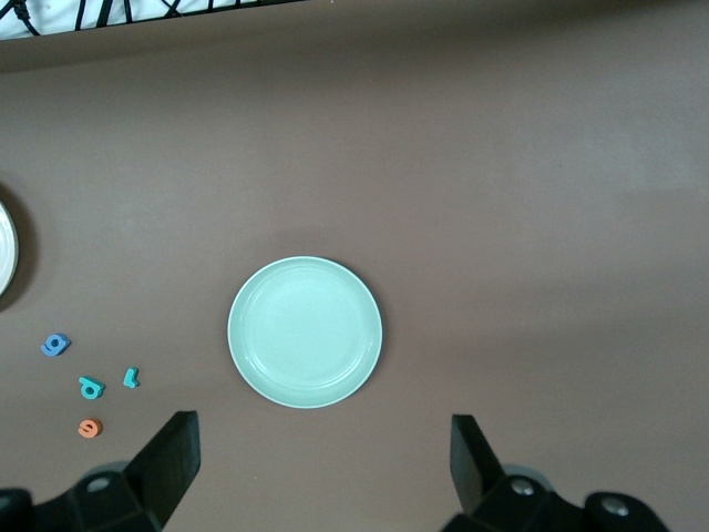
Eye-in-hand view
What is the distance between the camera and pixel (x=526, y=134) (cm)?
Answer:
54.9 centimetres
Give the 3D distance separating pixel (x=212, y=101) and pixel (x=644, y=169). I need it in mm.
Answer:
567 millimetres
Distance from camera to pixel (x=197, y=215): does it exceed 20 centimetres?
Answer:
yes
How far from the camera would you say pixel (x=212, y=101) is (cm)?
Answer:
55.3 centimetres
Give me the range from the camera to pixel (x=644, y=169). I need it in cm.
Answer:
55.0 centimetres
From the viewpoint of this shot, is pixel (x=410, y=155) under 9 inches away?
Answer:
no
